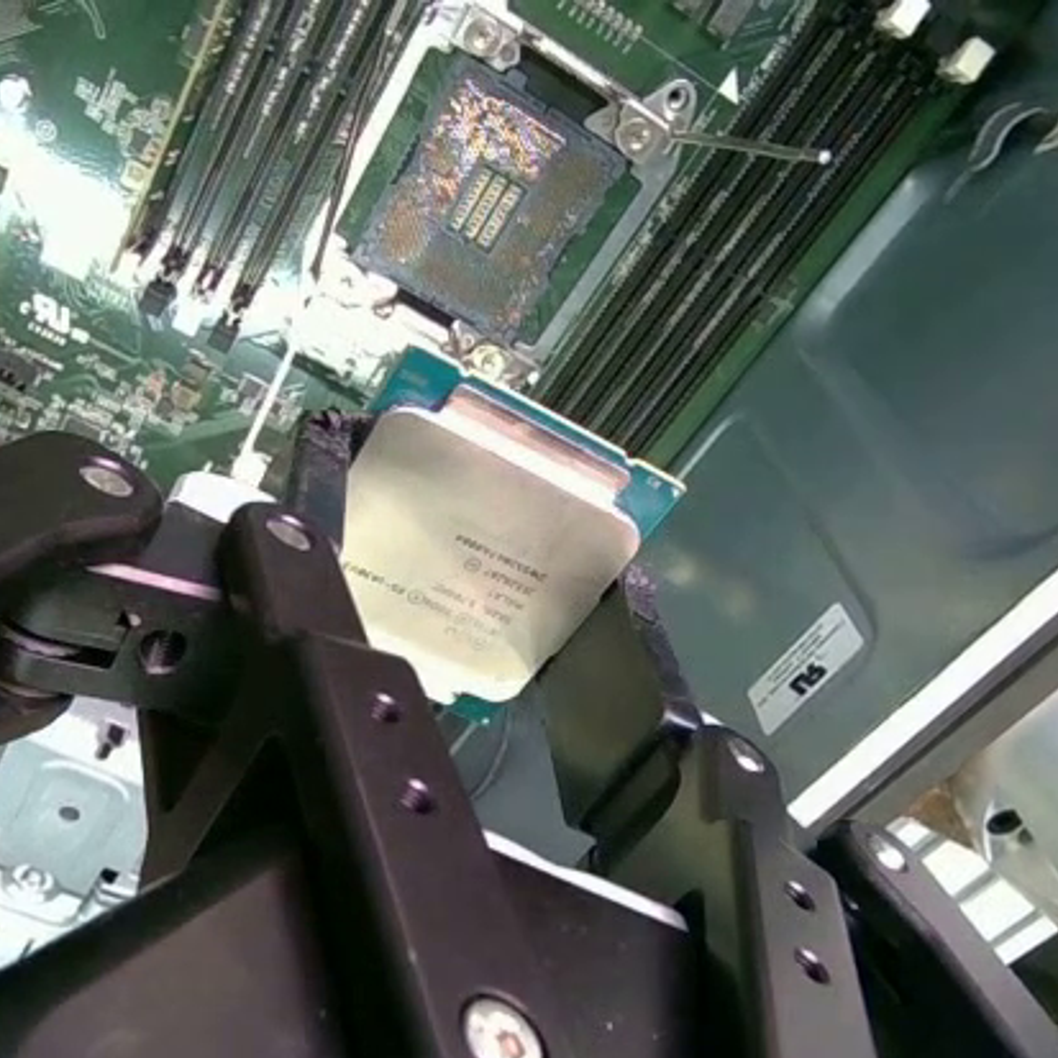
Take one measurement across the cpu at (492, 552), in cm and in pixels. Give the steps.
True span ~ 4.3 cm
Edge pixels: (347, 468), (591, 610)
Apparent span = sqrt((591 - 347)**2 + (610 - 468)**2) = 282 px
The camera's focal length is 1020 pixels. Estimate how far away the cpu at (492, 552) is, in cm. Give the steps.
Depth = focal length * true span / apparent span = 1020 * 4.3 / 282 = 15.6 cm
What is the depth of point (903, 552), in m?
0.208
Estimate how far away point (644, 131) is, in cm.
25.8
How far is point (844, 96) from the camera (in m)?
0.254
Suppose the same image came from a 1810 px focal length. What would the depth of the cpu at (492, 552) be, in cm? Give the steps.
Depth = focal length * true span / apparent span = 1810 * 4.3 / 282 = 27.6 cm
